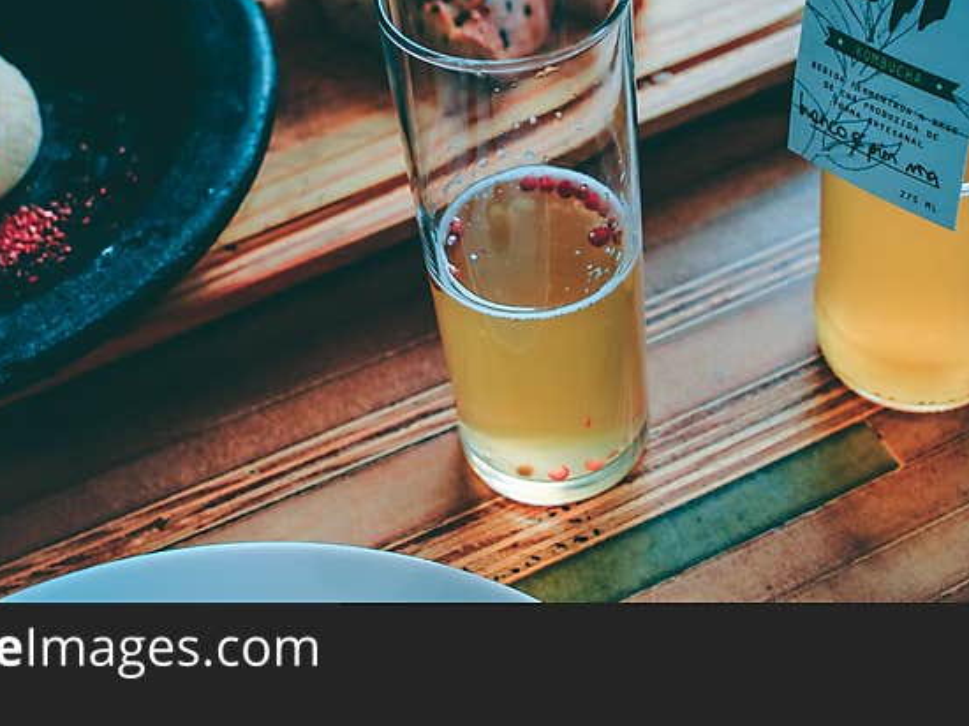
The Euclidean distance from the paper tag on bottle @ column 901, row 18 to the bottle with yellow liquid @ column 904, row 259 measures 7.6 centimeters.
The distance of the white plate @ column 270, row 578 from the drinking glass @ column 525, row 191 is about 11.1 centimeters.
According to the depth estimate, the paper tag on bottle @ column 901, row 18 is 51.3 centimeters from the camera.
